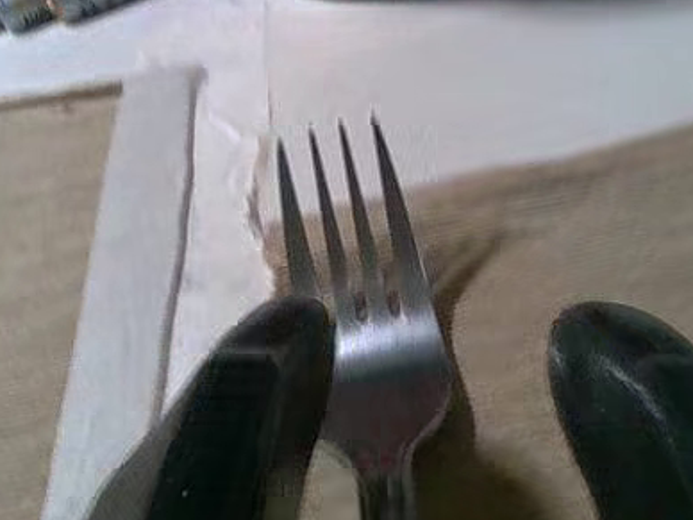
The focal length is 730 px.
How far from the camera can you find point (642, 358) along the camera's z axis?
0.271 ft

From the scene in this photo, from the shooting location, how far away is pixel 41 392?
0.135 metres

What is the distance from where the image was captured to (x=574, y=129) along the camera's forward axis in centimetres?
16.1

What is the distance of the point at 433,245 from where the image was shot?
0.141 meters

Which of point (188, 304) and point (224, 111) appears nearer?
point (188, 304)

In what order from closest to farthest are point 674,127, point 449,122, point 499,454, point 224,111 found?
1. point 499,454
2. point 674,127
3. point 449,122
4. point 224,111

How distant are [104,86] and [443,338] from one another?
155 mm

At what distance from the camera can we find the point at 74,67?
250mm

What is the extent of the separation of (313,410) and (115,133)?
129mm

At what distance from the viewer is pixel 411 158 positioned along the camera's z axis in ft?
0.547

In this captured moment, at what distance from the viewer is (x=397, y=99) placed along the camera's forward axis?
0.190 meters

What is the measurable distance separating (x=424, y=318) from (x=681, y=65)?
0.101m

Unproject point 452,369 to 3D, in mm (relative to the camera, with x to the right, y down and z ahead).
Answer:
(18, 18, 118)

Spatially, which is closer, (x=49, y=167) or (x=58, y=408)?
(x=58, y=408)

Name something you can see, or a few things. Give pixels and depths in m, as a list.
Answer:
- folded white napkin (140, 288): 0.151 m
- silver fork (361, 320): 0.129 m

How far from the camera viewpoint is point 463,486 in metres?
0.103

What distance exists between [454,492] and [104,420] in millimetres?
62

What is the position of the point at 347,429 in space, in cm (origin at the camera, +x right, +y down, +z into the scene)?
(0.0, 2.6, 11.1)
